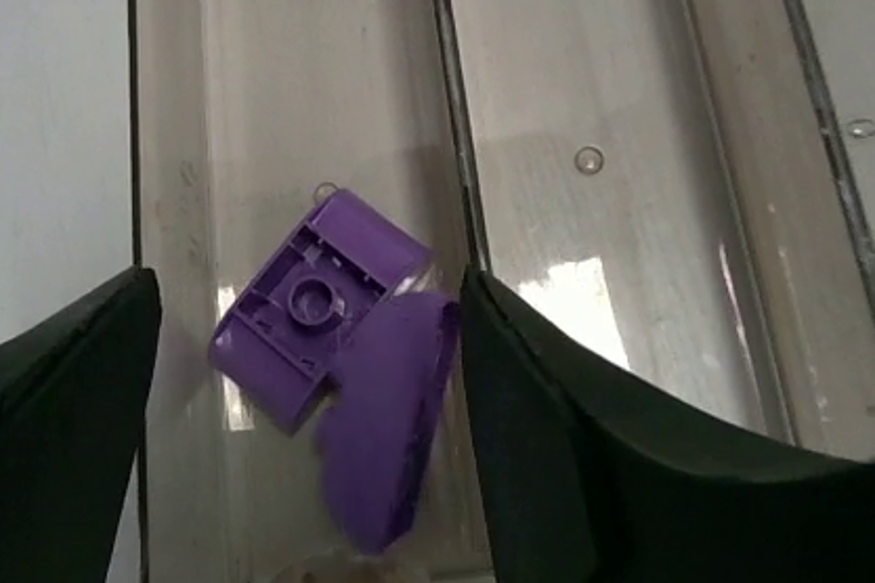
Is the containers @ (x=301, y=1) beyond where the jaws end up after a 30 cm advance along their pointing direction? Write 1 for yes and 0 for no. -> 0
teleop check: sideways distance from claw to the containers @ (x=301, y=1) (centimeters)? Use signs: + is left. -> +0.8
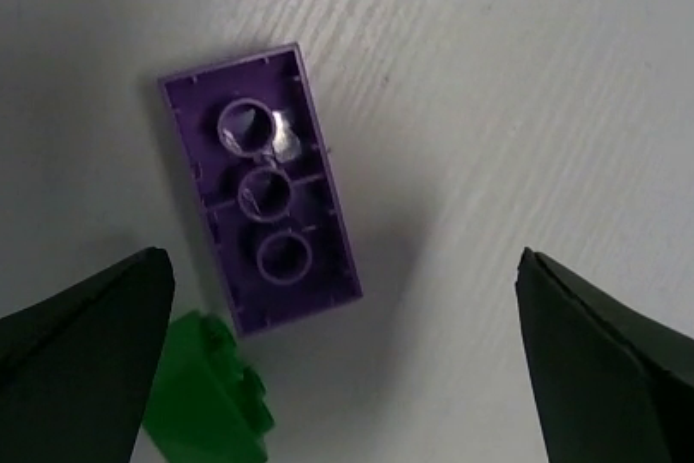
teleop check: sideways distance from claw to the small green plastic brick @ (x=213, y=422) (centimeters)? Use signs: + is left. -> +3.0
